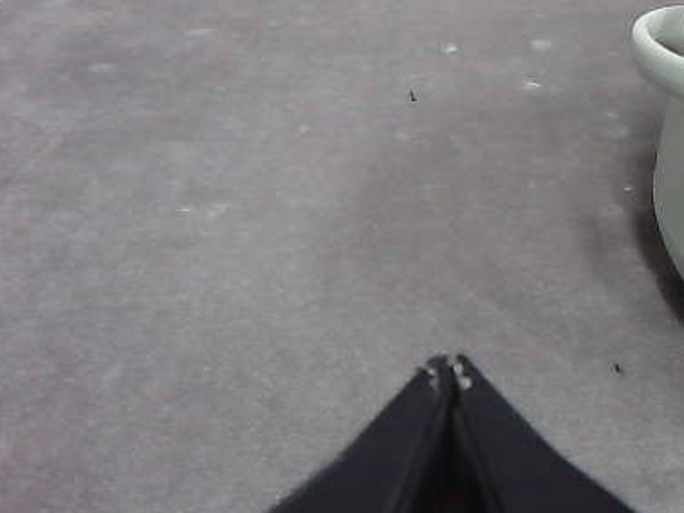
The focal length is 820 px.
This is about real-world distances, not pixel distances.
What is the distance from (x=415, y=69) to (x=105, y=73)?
0.685ft

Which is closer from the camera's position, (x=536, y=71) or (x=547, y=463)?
(x=547, y=463)

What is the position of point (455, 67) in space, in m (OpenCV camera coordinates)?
(0.075, -0.126, 0.538)

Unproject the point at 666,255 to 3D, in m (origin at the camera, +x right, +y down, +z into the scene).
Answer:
(0.143, 0.000, 0.347)

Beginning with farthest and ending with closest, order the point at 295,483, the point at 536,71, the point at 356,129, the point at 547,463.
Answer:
the point at 536,71 → the point at 356,129 → the point at 295,483 → the point at 547,463

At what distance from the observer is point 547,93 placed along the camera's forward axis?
49.5cm

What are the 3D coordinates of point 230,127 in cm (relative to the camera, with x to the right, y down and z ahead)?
(-6.5, -7.6, 49.0)

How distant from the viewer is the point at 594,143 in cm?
43.6

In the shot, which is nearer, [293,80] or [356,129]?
[356,129]

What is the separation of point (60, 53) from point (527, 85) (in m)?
0.334

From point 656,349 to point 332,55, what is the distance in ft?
1.141

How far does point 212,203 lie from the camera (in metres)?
0.417

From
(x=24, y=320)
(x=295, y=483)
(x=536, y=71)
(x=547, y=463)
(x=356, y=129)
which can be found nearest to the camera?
(x=547, y=463)

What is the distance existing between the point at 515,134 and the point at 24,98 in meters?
0.312

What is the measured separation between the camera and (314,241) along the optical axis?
381 millimetres

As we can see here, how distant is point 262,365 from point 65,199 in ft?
0.570

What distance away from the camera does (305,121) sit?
48.7cm

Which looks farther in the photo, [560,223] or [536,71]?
[536,71]

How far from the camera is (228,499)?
267mm

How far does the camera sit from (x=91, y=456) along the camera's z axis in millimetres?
289

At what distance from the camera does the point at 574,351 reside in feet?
0.998

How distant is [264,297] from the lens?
1.151 ft
